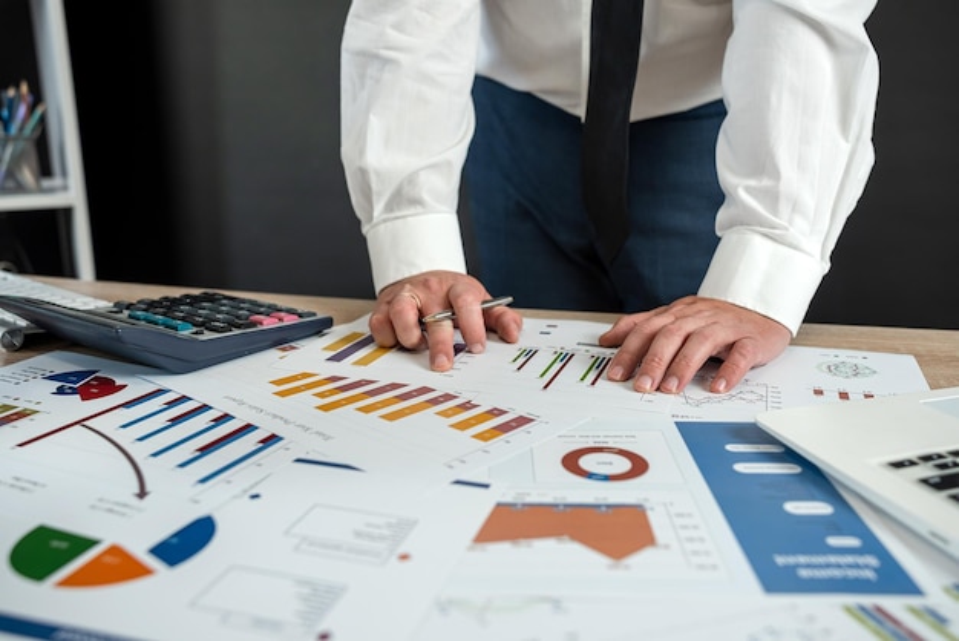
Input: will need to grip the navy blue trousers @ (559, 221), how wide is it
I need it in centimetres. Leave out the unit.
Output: 34
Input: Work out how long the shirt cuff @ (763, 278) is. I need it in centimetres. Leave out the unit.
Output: 11
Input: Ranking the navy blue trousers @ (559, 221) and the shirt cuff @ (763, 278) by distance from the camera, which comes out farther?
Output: navy blue trousers
